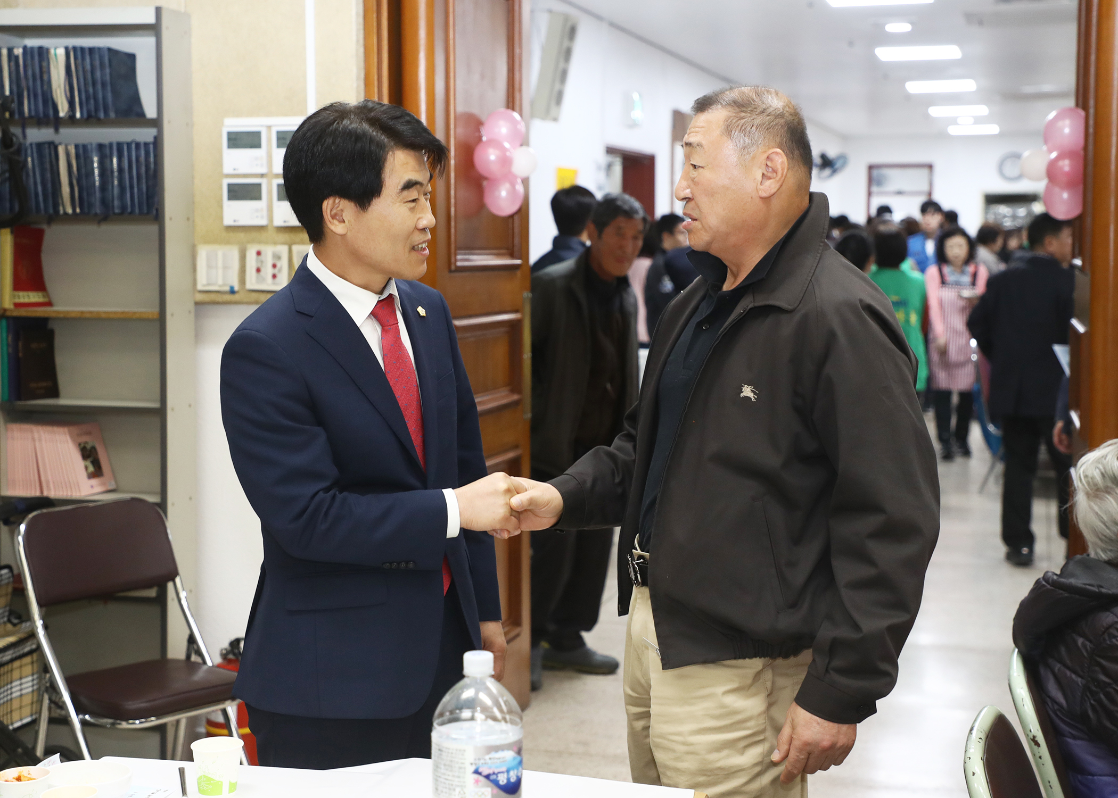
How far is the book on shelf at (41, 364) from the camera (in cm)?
340.0
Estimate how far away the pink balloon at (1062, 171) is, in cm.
337.3
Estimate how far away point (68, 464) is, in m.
3.352
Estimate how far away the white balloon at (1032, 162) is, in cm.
397.7
